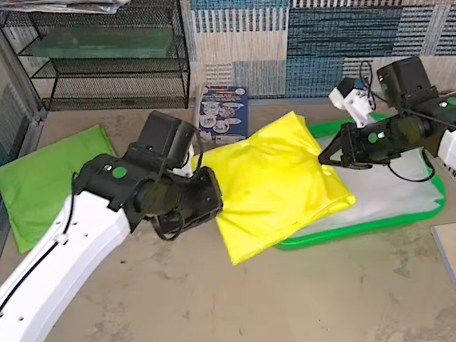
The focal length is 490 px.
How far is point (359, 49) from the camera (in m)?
1.17
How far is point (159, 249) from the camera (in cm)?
97.2
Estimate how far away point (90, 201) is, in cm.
51.1
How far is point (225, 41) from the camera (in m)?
1.13
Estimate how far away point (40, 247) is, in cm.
47.4
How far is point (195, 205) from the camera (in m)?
0.68
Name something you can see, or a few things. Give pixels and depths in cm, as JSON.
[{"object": "black wire shelf rack", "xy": [96, 36], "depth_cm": 108.0}]
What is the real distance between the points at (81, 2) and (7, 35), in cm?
37.0
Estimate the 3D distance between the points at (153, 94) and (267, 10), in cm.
36.8
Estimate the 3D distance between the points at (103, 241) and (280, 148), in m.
0.41
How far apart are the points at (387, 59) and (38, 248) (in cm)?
94.2
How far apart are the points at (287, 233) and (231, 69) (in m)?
0.54
